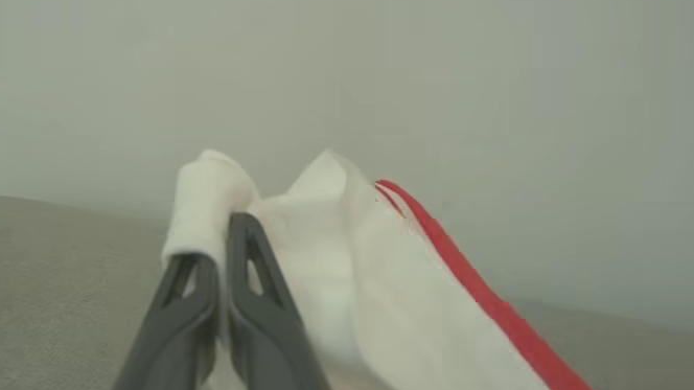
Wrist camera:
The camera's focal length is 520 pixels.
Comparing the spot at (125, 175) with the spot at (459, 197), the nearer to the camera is the spot at (459, 197).
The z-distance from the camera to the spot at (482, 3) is 463 mm.
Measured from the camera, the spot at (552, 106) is 478 mm away.
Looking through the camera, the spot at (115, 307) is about 342 mm away.
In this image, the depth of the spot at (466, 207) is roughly 532 mm.
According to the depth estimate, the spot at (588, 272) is 521 mm from the camera.
